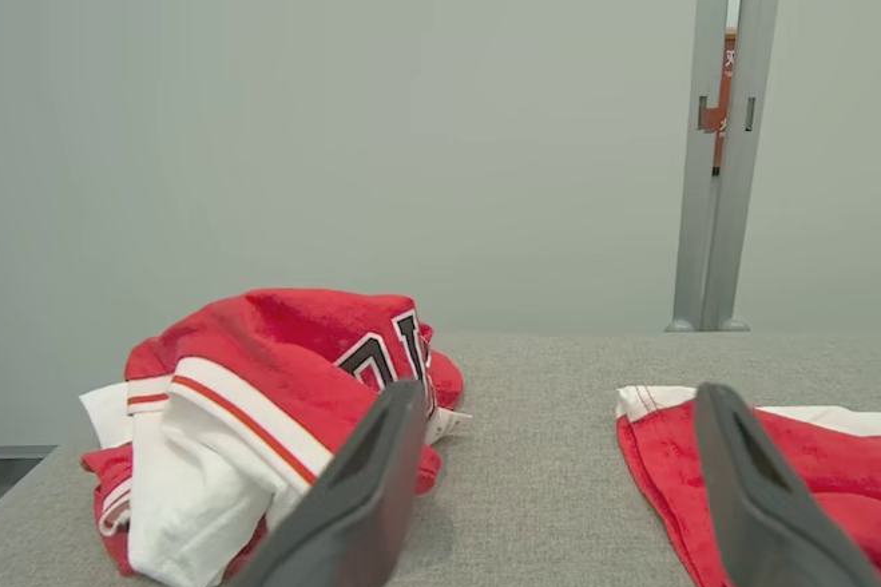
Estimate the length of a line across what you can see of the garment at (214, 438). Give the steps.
Real span ≈ 16.2 cm
Edges: (95, 517), (415, 308)
Span in pixels = √((415 - 95)² + (517 - 308)²) = 382 px
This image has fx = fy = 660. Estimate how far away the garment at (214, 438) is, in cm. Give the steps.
Distance = focal length × real span / span in pixels = 660 × 16.2 / 382 = 28.0 cm
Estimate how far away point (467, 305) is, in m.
0.80
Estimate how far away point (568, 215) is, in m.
0.75
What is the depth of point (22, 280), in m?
0.77
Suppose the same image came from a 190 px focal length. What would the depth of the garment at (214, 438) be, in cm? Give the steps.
Distance = focal length × real span / span in pixels = 190 × 16.2 / 382 = 8.1 cm
